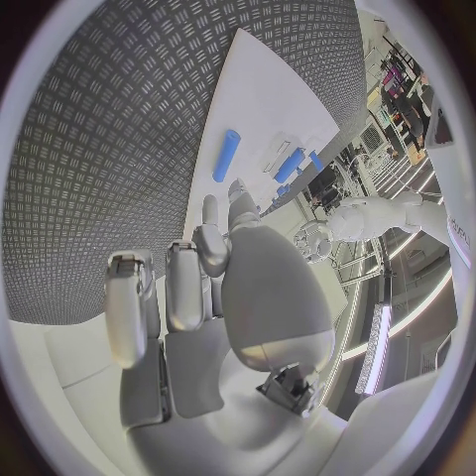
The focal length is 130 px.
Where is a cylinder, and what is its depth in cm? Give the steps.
Location: (227, 155)
Opposite edges: (217, 182), (234, 131)
Size in pixels = sqrt((234 - 217)^2 + (182 - 131)^2) = 54 px
Real size ≈ 4.9 cm
Depth = focal length * real size / size in pixels = 130 * 4.9 / 54 = 11.8 cm
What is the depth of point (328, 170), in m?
1.440
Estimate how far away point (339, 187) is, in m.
1.433
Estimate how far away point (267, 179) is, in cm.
27.1
